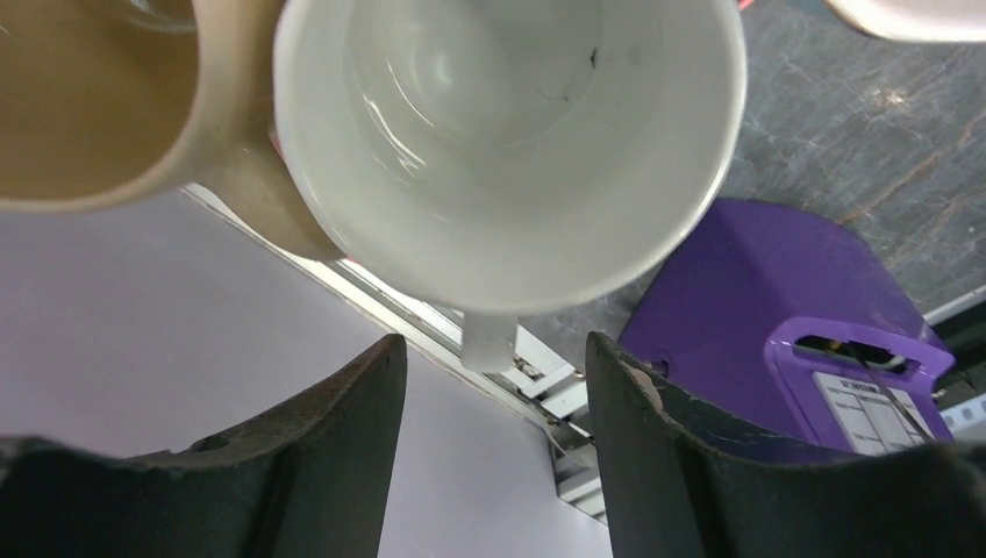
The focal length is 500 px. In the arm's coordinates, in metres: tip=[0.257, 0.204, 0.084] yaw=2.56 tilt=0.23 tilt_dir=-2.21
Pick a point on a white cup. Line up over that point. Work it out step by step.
White cup: at (508, 130)
Where the gripper would land: (494, 343)
Offset right in the image ≈ 0.006 m
Offset up in the image ≈ 0.038 m
Image right, in the arm's axes = (cos(yaw), sin(yaw)) = (cos(2.56), sin(2.56)) = (-0.836, 0.549)
Image up, in the arm's axes = (-sin(yaw), cos(yaw)) = (-0.549, -0.836)
Move = offset right * image right + offset up * image up = 0.006 * (-0.836, 0.549) + 0.038 * (-0.549, -0.836) = (-0.026, -0.028) m
Target = tip + move = (0.257, 0.204) + (-0.026, -0.028) = (0.231, 0.176) m
Distance to move = sqrt((-0.026)^2 + (-0.028)^2) = 0.038 m
Lined up before the move (within 0.02 m)? 0.038 >= 0.02, so no
